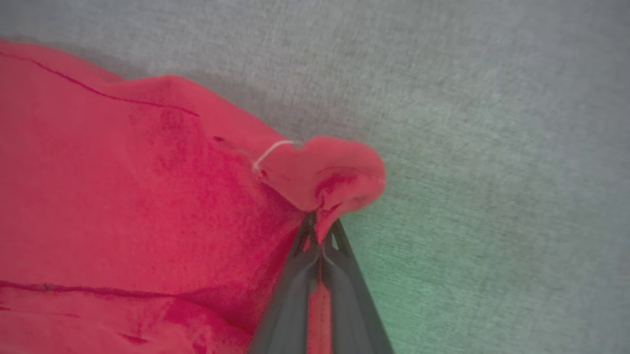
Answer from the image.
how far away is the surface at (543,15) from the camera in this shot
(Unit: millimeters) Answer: 107
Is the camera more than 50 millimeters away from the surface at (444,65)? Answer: yes
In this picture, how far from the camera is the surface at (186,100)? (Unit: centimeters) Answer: 10.1
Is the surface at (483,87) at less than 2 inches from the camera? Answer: no
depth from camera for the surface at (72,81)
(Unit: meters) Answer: 0.107
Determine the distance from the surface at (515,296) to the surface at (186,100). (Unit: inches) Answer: 6.7
